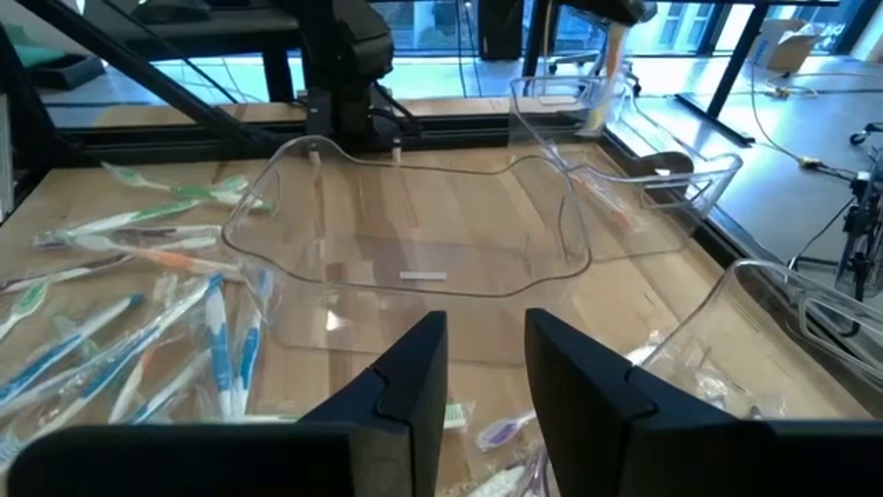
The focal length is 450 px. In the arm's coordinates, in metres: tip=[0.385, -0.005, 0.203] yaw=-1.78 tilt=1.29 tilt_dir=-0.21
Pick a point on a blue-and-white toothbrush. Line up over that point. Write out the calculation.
Blue-and-white toothbrush: at (250, 352)
Spot straight below the gripper: below the picture
Gap right in the picture ≈ -0.158 m
Gap up in the picture ≈ 0.142 m
Picture right, in the arm's axes = (cos(yaw), sin(yaw)) = (cos(-1.78), sin(-1.78)) = (-0.208, -0.978)
Picture up, in the arm's axes = (-sin(yaw), cos(yaw)) = (0.978, -0.208)
Move = gap right · picture right + gap up · picture up = -0.158 · (-0.208, -0.978) + 0.142 · (0.978, -0.208) = (0.172, 0.125) m
New position = tip + move = (0.385, -0.005) + (0.172, 0.125) = (0.557, 0.120) m
Length of the move = √(0.172² + 0.125²) = 0.213 m
Already lined up (within 0.02 m)? 0.213 ≥ 0.02, so no
